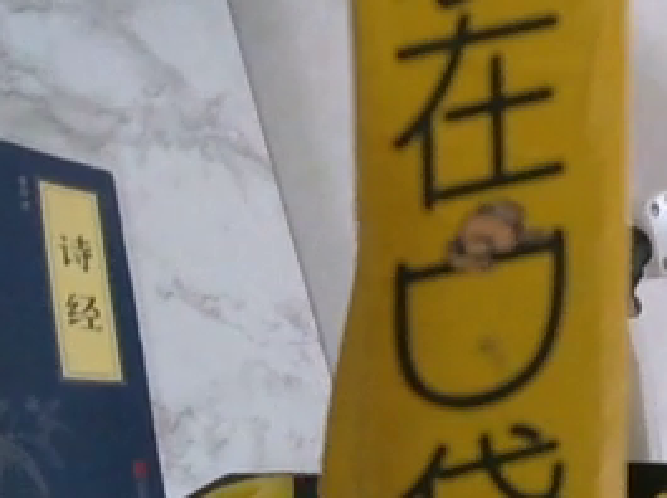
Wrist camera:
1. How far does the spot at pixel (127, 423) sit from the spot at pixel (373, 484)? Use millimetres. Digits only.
433
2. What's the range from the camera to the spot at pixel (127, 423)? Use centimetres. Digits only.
46.3
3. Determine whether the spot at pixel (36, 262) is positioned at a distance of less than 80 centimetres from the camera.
Yes
